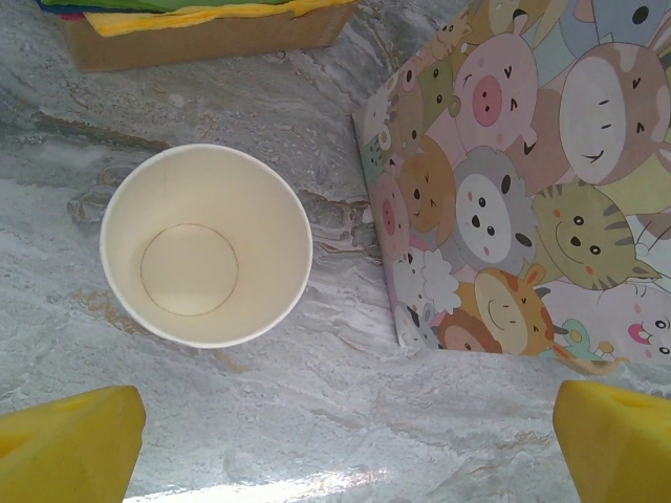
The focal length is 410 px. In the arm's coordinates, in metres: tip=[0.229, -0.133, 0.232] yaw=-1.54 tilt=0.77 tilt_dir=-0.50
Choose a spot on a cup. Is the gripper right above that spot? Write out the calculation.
Cup: pixel (206, 238)
Where the gripper would land: (208, 359)
Error right in the image ≈ -0.010 m
Error up in the image ≈ 0.080 m
Image right, in the arm's axes = (cos(yaw), sin(yaw)) = (cos(-1.54), sin(-1.54)) = (0.031, -1.000)
Image up, in the arm's axes = (-sin(yaw), cos(yaw)) = (1.000, 0.031)
Move = error right × image right + error up × image up = -0.010 × (0.031, -1.000) + 0.080 × (1.000, 0.031) = (0.080, 0.012) m
New position = tip + move = (0.229, -0.133) + (0.080, 0.012) = (0.309, -0.121) m
Length of the move = √(0.080² + 0.012²) = 0.081 m
Lined up (within 0.02 m)? 0.081 ≥ 0.02, so no
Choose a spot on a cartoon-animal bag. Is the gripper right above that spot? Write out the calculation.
Cartoon-animal bag: pixel (516, 144)
Where the gripper would land: (208, 359)
Error right in the image ≈ 0.118 m
Error up in the image ≈ 0.109 m
Image right, in the arm's axes = (cos(yaw), sin(yaw)) = (cos(-1.54), sin(-1.54)) = (0.031, -1.000)
Image up, in the arm's axes = (-sin(yaw), cos(yaw)) = (1.000, 0.031)
Move = error right × image right + error up × image up = 0.118 × (0.031, -1.000) + 0.109 × (1.000, 0.031) = (0.113, -0.115) m
New position = tip + move = (0.229, -0.133) + (0.113, -0.115) = (0.342, -0.248) m
Length of the move = √(0.113² + (-0.115)²) = 0.161 m
Lined up (within 0.02 m)? 0.161 ≥ 0.02, so no
